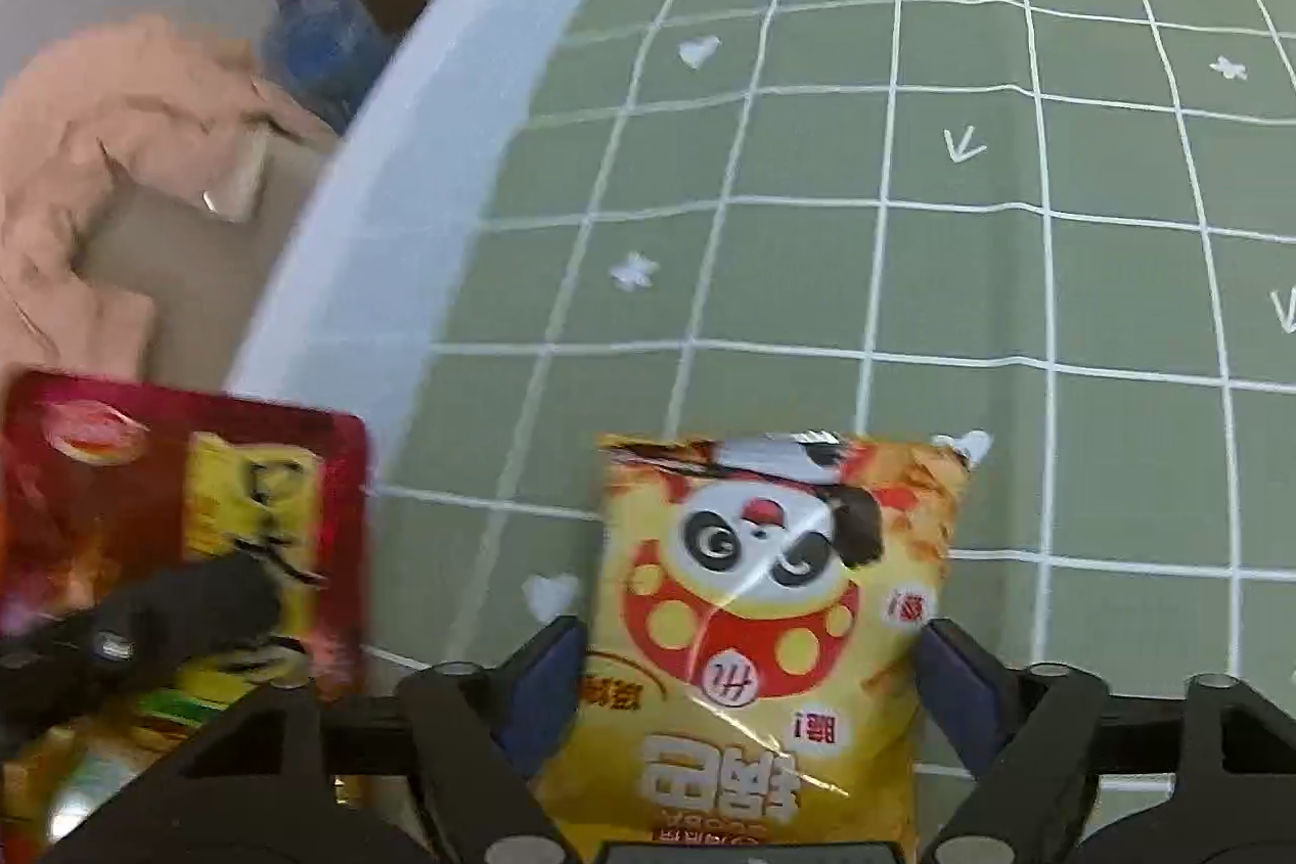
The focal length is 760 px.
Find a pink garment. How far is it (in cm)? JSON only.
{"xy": [153, 104], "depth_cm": 54.9}
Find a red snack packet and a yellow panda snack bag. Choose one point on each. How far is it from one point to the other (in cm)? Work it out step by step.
Red snack packet: at (125, 483), depth ~ 11.7 cm
Yellow panda snack bag: at (772, 575), depth ~ 13.1 cm
Gap across the image ~ 13.3 cm
Depth gap = 13.1 - 11.7 = 1.4 cm
Straight-line distance = sqrt(gap across the image**2 + depth gap**2) = sqrt(13.3**2 + 1.4**2) = 13.4 cm
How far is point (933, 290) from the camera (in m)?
0.196
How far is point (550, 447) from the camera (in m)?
0.207
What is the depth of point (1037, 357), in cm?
18.2
